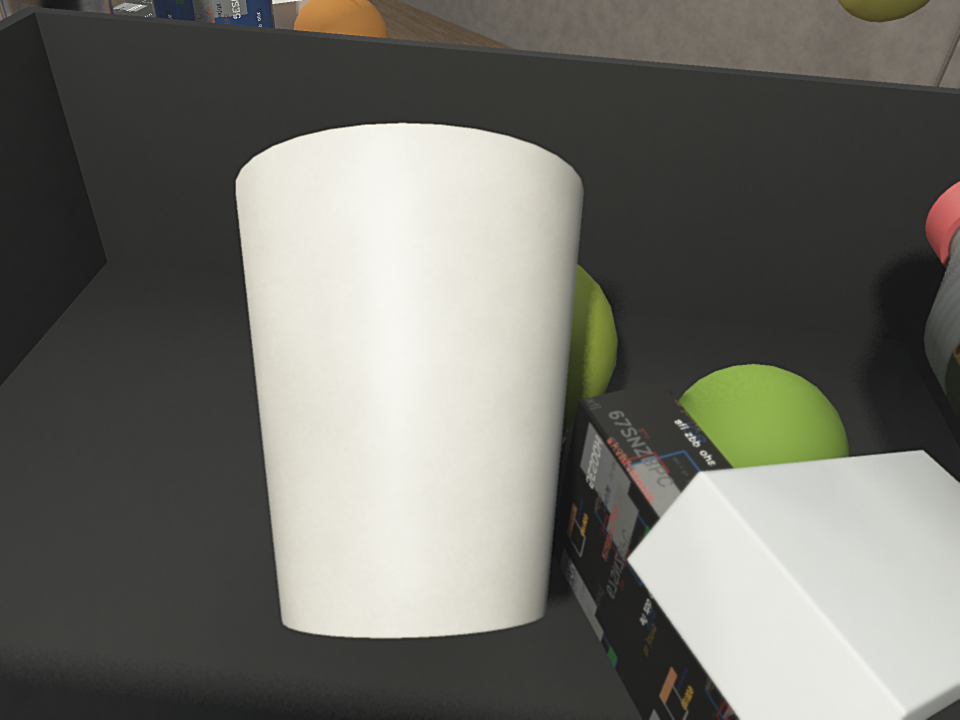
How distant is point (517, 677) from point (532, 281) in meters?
0.124

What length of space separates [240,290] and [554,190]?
0.232 metres

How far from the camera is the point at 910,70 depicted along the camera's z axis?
235.5cm

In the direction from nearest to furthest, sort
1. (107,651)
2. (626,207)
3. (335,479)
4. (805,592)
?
(805,592) → (335,479) → (107,651) → (626,207)

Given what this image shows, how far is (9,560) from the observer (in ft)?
0.820

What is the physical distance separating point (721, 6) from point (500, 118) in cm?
278.6

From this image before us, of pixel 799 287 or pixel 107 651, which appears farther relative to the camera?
pixel 799 287

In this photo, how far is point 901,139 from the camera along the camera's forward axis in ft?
1.019

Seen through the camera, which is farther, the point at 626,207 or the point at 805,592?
the point at 626,207

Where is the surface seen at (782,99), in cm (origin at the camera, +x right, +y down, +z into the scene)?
(11.9, -10.2, 30.5)

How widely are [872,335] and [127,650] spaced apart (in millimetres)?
338

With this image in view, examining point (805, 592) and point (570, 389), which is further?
point (570, 389)

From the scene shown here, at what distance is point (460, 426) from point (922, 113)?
0.251m

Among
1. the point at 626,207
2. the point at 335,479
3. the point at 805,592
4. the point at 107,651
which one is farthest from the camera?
the point at 626,207

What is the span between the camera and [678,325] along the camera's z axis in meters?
0.370

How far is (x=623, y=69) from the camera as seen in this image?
0.303 meters

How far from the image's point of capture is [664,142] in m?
0.320

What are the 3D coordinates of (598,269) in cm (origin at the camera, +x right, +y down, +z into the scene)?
(5.5, -4.2, 36.1)

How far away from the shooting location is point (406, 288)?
0.162m

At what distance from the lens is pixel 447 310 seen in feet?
0.536

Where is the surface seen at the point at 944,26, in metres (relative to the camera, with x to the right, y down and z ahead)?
(1.341, -0.963, 2.244)

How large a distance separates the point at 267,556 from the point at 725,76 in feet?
0.803

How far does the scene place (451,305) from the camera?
0.164 m
